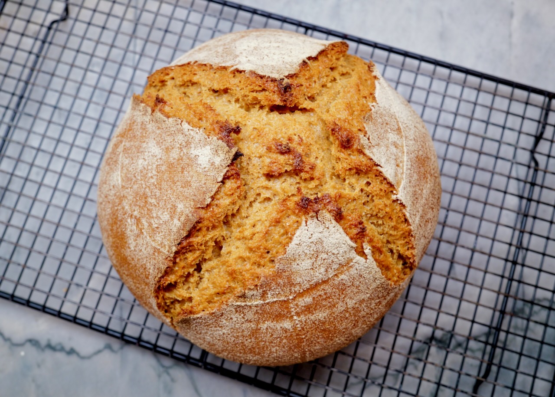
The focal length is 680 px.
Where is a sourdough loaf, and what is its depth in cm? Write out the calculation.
Location: (269, 196)
Edges: (100, 221), (436, 171)
Size in pixels = √((436 - 100)² + (221 - 171)²) = 340 px
Actual size ≈ 22.0 cm
Distance = focal length · actual size / size in pixels = 680 · 22.0 / 340 = 44.0 cm
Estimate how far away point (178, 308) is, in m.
0.450
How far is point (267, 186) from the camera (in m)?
0.428
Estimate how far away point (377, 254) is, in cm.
44.0
